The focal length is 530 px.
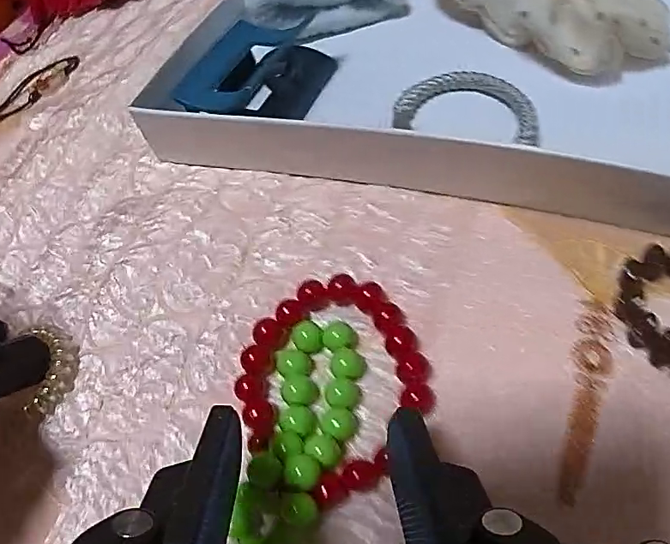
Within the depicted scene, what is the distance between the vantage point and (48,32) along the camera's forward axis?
42.0 cm

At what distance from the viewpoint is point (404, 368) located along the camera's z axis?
0.148 m

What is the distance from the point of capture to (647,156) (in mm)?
172

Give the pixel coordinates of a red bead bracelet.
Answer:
(390, 324)

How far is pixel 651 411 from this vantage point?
12.5 centimetres

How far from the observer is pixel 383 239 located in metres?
0.180

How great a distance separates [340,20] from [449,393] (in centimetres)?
20.4

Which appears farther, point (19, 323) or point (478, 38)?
point (478, 38)

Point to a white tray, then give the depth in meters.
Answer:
(515, 174), 0.161 meters

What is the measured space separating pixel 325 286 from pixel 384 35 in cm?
15.2

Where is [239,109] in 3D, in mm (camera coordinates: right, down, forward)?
(-39, -68, 211)

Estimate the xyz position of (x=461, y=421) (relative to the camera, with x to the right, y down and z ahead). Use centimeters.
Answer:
(3.5, 4.1, 13.8)

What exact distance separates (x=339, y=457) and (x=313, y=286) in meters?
0.056

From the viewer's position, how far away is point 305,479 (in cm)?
13.2

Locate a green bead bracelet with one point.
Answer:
(313,409)

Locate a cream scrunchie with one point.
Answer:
[558, 2]

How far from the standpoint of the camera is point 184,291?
0.611ft

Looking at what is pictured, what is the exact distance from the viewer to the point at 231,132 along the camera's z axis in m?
0.198

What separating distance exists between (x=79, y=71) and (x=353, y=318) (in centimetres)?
29.9

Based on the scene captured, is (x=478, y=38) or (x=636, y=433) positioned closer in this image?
(x=636, y=433)
